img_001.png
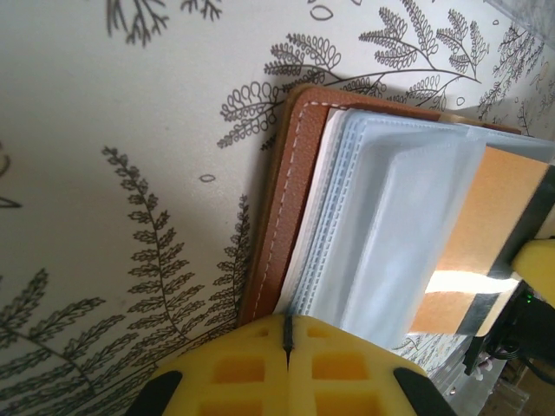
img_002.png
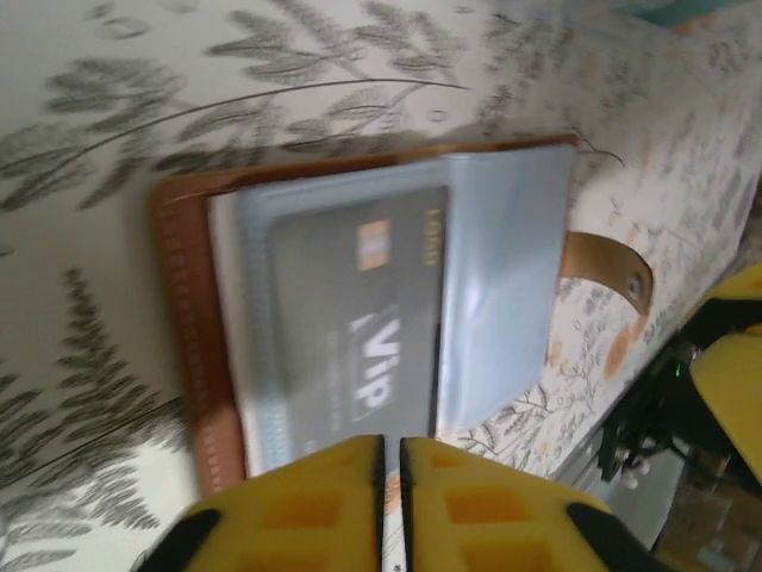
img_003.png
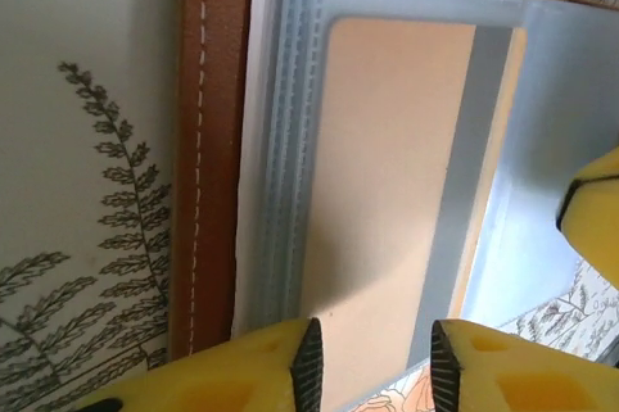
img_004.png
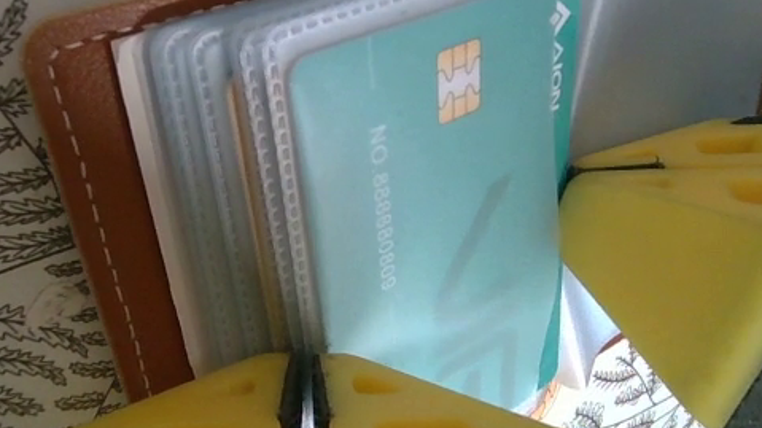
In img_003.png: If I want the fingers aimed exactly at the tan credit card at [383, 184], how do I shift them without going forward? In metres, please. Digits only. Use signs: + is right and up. +0.001, +0.025
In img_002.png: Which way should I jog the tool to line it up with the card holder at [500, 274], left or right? right
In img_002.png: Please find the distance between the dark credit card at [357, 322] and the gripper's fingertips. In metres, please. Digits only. 0.033
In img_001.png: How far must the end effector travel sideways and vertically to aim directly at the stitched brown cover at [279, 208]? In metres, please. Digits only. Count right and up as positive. -0.002, +0.039
